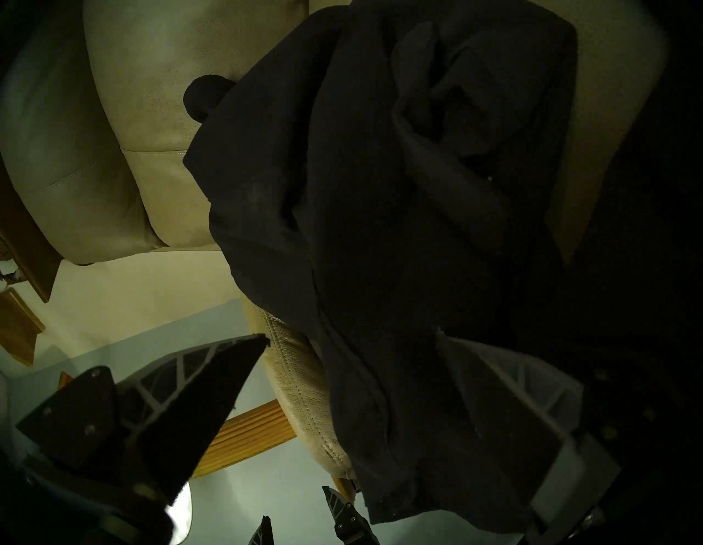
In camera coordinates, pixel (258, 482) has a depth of 87.0 cm.
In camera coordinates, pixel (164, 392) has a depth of 6.7 cm.
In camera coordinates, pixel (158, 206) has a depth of 46.6 cm.
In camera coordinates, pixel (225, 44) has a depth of 28.4 cm.
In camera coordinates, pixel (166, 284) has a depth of 122.0 cm.
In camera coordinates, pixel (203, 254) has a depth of 121.3 cm.
